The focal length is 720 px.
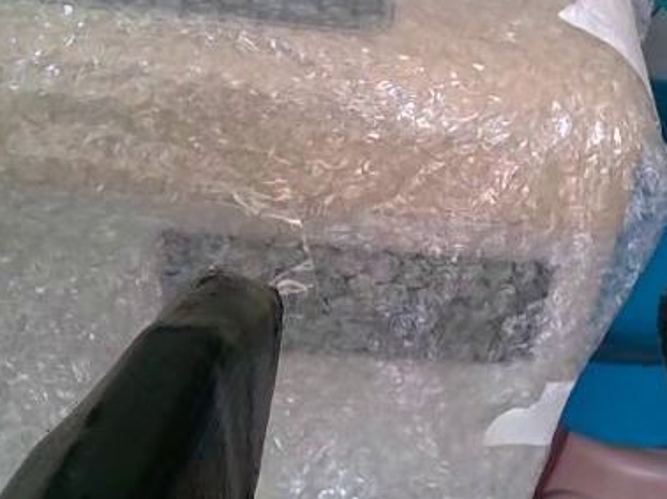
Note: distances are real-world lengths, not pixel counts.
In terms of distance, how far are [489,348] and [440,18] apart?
0.122 m

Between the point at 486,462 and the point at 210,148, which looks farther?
the point at 486,462

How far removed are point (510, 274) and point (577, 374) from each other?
0.061 metres

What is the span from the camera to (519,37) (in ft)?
0.755

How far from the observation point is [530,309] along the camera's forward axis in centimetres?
26.3

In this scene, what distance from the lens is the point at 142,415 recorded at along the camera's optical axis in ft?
0.214

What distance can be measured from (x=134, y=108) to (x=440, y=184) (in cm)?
10.0

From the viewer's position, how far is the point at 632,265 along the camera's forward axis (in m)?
0.257

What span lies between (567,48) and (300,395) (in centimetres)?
15.7

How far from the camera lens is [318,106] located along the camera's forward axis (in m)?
0.232

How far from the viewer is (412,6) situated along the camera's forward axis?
0.234 metres

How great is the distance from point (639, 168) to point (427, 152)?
0.074 metres

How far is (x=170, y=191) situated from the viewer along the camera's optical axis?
0.241m

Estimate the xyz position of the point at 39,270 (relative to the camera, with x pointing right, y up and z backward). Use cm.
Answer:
(-9.7, -0.7, -25.1)

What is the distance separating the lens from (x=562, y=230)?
24.7 cm

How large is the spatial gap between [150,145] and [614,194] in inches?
6.14

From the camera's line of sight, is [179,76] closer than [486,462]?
Yes

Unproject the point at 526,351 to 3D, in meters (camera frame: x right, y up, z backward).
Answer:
(0.075, -0.040, -0.271)

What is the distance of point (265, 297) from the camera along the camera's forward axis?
96 millimetres

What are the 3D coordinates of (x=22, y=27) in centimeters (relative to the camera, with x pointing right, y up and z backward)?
(-9.3, 6.7, -22.8)
